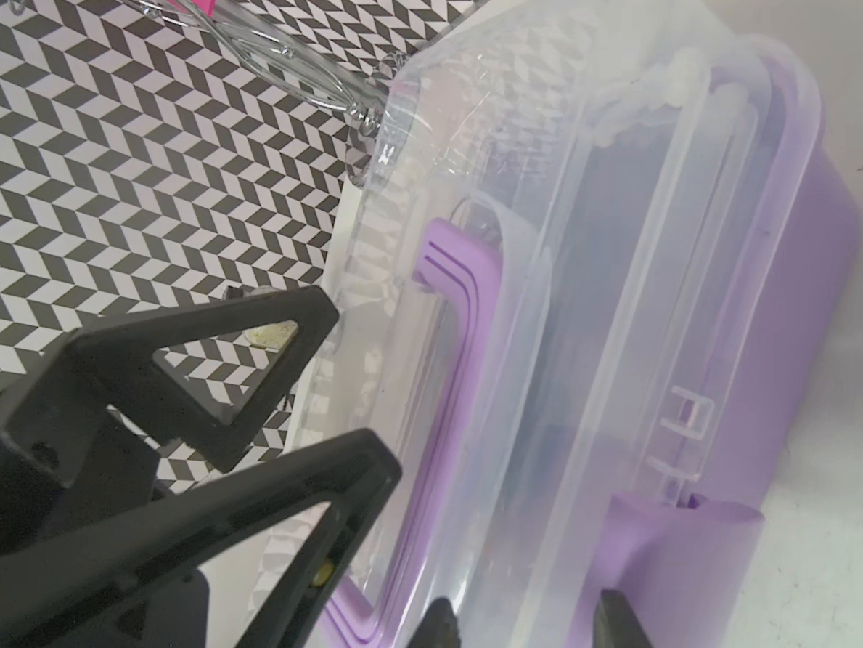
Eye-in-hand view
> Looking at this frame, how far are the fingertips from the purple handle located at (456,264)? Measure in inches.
3.3
